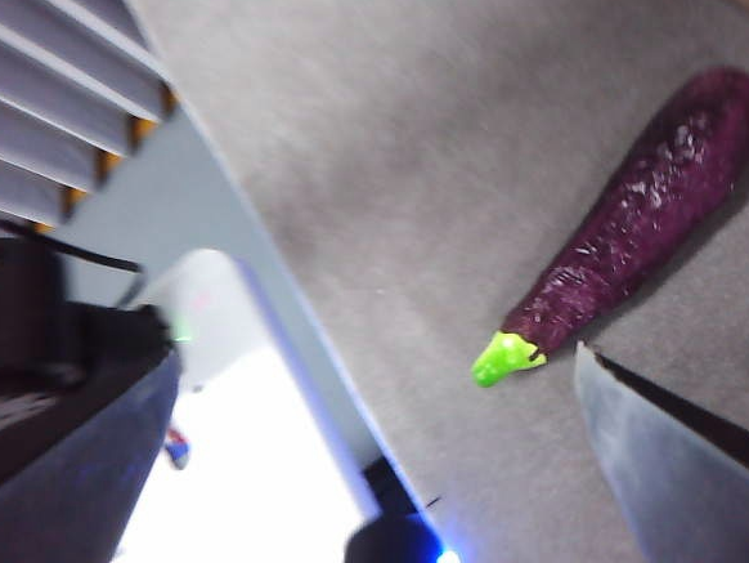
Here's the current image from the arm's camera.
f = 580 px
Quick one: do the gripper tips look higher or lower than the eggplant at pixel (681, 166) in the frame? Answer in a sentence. In the frame, the gripper tips appear lower than the eggplant at pixel (681, 166).
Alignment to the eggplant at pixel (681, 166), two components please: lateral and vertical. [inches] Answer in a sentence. The planar move that aligns the end effector with the eggplant is 4.8 inches right and 0.8 inches up.
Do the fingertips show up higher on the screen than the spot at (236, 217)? No.
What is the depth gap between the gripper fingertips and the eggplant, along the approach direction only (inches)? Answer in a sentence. Measured along the approach axis, the fingertips are short of the eggplant by 4.6 inches.
